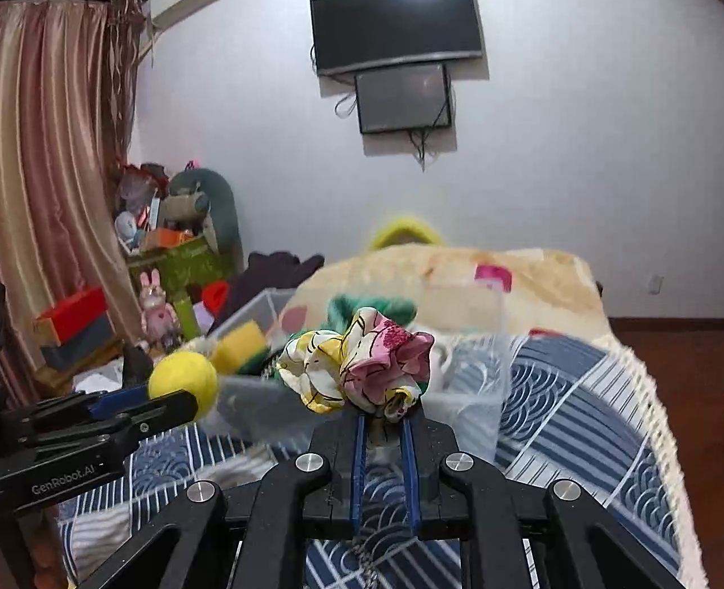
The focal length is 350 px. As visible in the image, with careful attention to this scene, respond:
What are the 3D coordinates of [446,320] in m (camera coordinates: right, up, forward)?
(0.083, -0.025, 0.336)

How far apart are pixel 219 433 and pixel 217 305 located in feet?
3.030

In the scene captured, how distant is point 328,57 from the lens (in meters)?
1.284

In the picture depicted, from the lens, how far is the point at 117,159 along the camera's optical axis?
1607 millimetres

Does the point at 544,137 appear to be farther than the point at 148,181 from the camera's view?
No

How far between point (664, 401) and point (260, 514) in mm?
1540

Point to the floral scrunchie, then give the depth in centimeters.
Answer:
(360,366), 9.8 centimeters

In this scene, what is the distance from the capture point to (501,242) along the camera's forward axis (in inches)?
57.60

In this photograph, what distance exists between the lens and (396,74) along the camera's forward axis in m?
1.235

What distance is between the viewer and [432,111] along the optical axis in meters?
1.262

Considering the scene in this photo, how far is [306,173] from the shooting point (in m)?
1.596

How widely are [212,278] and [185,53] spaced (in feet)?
4.465

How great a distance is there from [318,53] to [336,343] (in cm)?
161.7

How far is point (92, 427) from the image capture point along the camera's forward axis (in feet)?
0.362

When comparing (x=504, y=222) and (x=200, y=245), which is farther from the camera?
(x=200, y=245)

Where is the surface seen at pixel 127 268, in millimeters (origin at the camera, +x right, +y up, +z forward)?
(-1231, 152, 1537)

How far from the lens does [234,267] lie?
1830 mm
